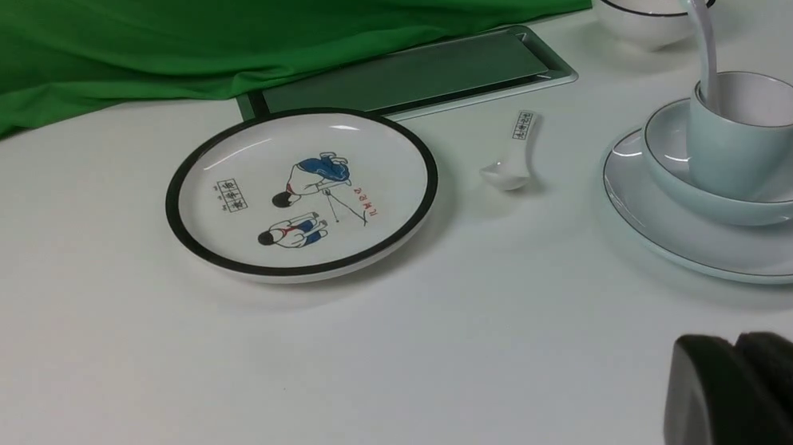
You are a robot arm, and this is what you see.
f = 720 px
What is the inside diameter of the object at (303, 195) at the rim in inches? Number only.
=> 7
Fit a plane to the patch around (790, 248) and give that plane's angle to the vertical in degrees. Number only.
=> 87
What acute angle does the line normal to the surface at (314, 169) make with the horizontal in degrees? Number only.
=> 89
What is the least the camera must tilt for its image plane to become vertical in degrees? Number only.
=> 42
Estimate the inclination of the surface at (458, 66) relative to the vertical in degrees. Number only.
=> 89
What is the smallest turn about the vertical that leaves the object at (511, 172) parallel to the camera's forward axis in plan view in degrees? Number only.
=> 18
